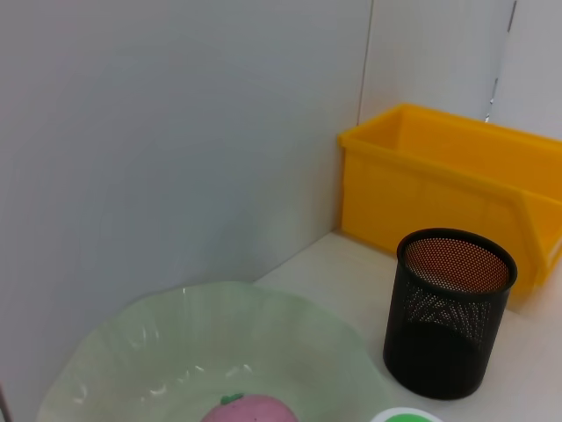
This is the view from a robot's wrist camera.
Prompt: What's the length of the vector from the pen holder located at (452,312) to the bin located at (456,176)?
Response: About 0.157 m.

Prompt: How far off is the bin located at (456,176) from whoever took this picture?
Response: About 0.479 m.

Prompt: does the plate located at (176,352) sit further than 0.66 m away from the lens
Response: No.

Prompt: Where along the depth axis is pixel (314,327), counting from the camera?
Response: About 0.407 m.

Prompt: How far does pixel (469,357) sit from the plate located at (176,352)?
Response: About 0.217 m.

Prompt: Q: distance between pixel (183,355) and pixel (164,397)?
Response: About 0.033 m.

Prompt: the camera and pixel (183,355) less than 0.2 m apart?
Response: No.

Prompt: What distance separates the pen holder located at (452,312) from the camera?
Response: About 0.366 m.

